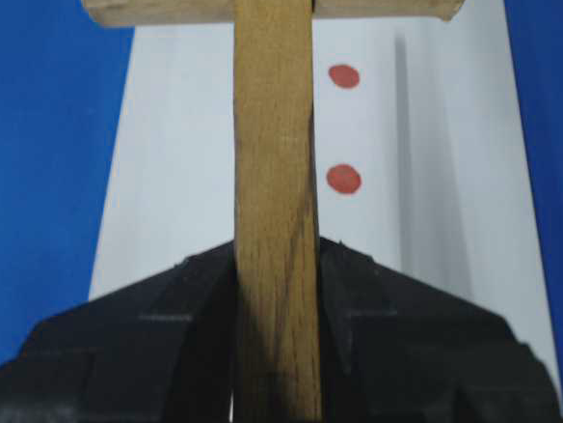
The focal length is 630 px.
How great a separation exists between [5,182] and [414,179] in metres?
0.203

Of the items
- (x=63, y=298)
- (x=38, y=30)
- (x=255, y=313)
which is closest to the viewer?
(x=255, y=313)

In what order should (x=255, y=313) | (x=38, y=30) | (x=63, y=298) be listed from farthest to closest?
1. (x=38, y=30)
2. (x=63, y=298)
3. (x=255, y=313)

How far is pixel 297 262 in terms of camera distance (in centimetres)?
13.0

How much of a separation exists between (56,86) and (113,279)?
4.26 inches

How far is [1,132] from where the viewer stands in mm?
305

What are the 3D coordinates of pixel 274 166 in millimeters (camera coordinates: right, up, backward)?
(-2, 10, -135)

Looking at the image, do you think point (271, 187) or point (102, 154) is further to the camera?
point (102, 154)

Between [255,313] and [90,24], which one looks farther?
[90,24]

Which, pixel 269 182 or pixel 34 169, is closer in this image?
pixel 269 182

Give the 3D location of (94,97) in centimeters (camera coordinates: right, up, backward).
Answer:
(-9.5, 5.8, -32.2)

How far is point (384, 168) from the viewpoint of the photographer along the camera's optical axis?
1.037 ft

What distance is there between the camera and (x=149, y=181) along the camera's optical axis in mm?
306

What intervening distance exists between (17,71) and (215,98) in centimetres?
10.1

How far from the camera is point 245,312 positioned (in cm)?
12.9

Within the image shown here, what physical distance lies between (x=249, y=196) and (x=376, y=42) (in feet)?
0.778

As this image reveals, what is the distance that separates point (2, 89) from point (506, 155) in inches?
10.56

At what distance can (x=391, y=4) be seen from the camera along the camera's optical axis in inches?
5.96

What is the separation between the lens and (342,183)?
0.997ft

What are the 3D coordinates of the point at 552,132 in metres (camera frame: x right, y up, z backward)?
(0.157, 0.046, -0.362)

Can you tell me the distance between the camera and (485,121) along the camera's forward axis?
0.355 metres

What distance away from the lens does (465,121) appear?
35.3cm
